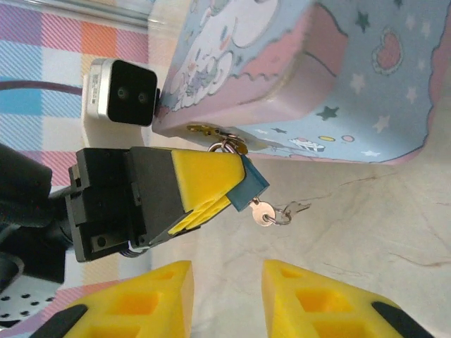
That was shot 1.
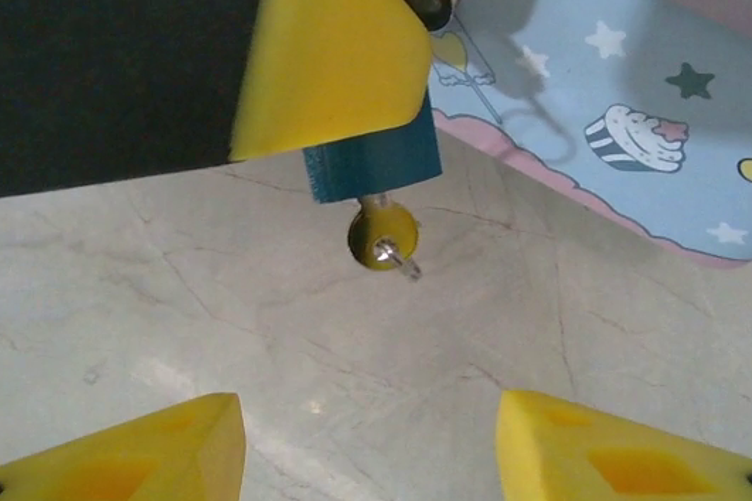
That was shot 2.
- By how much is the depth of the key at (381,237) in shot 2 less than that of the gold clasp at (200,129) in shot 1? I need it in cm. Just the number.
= 5.2
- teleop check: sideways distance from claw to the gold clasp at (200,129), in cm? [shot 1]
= left: 1.4
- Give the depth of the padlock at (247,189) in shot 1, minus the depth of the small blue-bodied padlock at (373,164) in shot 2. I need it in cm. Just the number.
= 5.9
